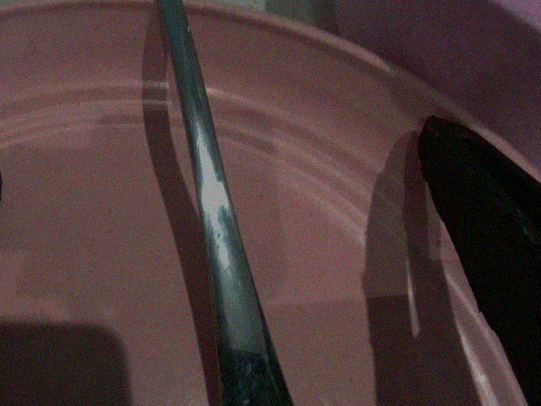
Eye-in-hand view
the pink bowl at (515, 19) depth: 4in.
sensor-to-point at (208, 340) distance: 5in.
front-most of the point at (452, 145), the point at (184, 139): The point at (452, 145).
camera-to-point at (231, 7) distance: 5in.
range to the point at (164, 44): 5in.
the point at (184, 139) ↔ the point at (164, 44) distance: 1in.
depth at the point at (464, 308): 5in.
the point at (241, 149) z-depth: 5in.
